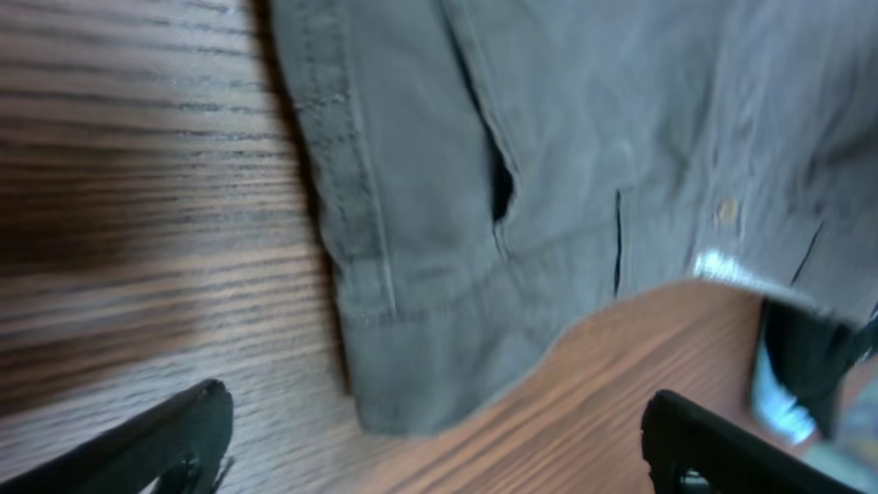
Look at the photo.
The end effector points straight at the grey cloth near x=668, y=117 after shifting 11 cm to the right and 3 cm up.
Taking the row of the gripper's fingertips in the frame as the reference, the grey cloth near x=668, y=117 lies above it.
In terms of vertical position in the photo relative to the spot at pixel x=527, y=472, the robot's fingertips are further up.
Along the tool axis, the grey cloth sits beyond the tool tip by 15 cm.
